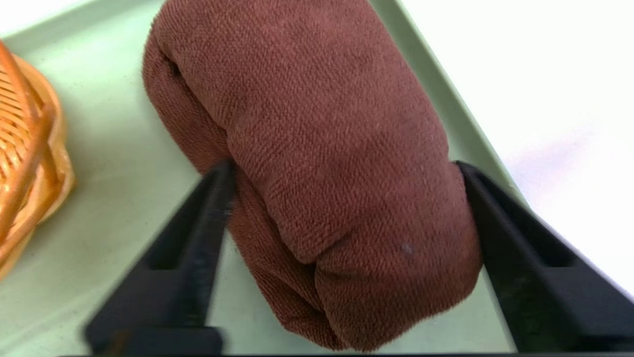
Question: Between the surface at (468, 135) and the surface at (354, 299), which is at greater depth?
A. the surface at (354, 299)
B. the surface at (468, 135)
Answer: B.

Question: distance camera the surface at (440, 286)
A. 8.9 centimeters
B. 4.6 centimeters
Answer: A.

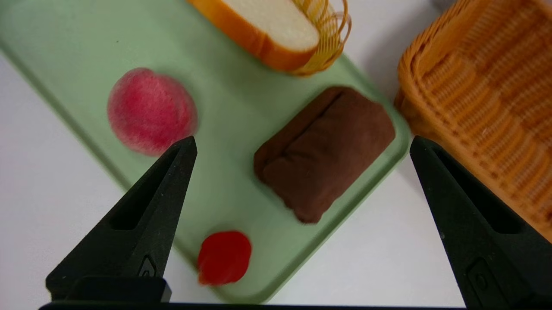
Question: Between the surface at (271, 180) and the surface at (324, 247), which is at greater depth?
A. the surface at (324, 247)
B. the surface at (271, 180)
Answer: A.

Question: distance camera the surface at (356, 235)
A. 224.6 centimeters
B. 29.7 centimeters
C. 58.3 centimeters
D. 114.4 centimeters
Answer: B.

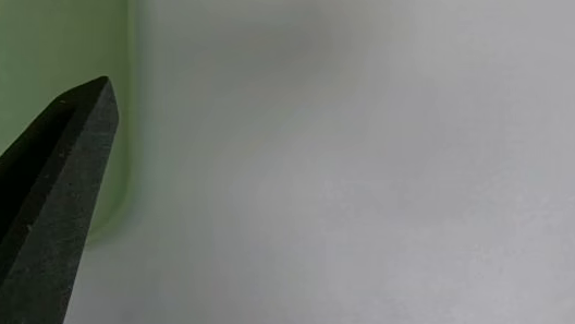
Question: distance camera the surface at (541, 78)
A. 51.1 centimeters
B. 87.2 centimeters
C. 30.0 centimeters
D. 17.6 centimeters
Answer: C.

